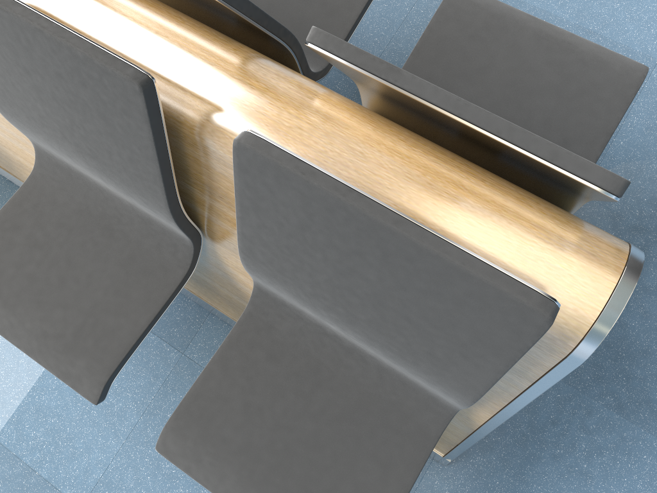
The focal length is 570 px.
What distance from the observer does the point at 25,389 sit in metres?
1.66

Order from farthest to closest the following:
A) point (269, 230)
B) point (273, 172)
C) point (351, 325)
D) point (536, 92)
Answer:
point (536, 92)
point (351, 325)
point (269, 230)
point (273, 172)

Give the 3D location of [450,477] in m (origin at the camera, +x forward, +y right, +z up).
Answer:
(1.48, 0.32, -0.60)

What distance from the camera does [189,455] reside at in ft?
3.85

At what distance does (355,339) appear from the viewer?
1.07 meters

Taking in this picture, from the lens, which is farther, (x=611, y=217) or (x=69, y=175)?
(x=611, y=217)

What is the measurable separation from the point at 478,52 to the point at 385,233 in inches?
30.5

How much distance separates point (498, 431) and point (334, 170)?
96cm

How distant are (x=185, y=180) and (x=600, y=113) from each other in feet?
2.99

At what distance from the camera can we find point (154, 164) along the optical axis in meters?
0.98

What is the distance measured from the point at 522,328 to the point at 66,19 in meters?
0.92

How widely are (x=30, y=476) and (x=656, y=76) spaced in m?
2.15

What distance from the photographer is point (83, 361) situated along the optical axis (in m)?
1.24

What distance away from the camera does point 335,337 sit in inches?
46.2

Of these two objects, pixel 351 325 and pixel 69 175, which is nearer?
pixel 351 325

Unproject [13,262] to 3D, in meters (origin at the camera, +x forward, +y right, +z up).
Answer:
(1.33, -0.74, -0.04)

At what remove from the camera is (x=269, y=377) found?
1.21 m

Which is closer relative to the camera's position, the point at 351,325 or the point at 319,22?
the point at 351,325

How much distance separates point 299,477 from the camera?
3.73 feet

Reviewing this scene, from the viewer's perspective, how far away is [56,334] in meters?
1.26

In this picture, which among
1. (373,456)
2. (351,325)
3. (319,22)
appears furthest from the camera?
(319,22)

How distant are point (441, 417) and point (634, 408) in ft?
2.17

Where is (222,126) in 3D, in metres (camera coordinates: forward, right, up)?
(0.94, -0.18, 0.20)
